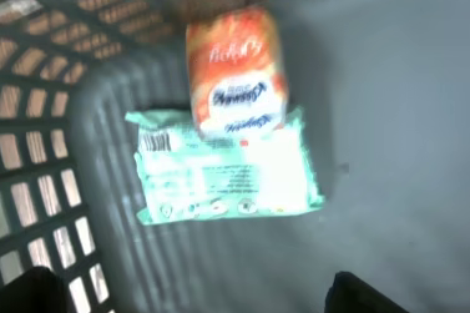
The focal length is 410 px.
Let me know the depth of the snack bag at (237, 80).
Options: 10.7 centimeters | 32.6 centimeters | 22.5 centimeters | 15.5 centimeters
22.5 centimeters
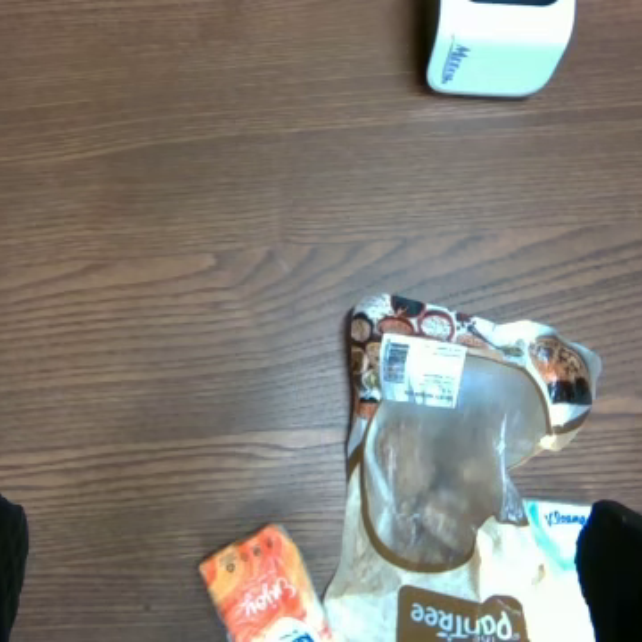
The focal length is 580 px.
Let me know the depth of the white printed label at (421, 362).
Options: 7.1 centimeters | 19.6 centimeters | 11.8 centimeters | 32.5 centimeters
32.5 centimeters
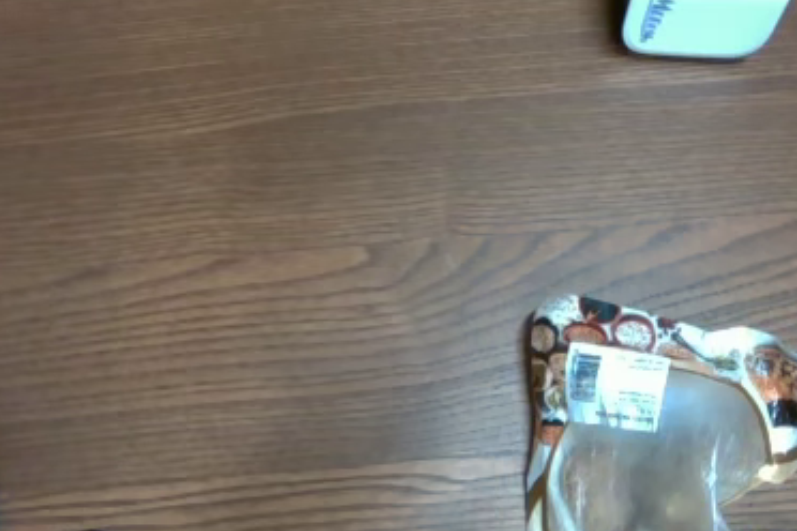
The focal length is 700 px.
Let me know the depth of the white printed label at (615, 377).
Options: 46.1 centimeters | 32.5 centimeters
32.5 centimeters
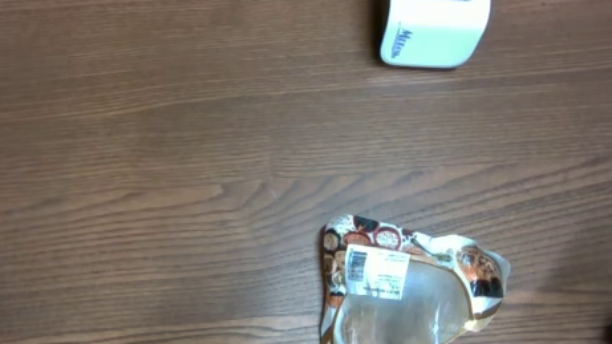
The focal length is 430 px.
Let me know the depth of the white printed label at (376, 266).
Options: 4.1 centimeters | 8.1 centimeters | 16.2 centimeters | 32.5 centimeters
32.5 centimeters
